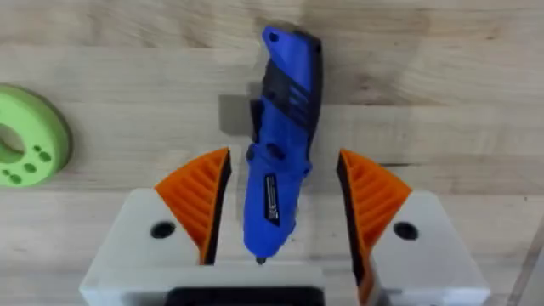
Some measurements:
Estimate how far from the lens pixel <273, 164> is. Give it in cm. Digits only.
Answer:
25
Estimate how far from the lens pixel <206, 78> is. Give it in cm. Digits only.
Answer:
26
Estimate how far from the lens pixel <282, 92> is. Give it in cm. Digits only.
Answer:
23
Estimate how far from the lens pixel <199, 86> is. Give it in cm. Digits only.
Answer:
26
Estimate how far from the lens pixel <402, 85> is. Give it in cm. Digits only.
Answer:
27
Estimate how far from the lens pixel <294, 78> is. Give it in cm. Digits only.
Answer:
23
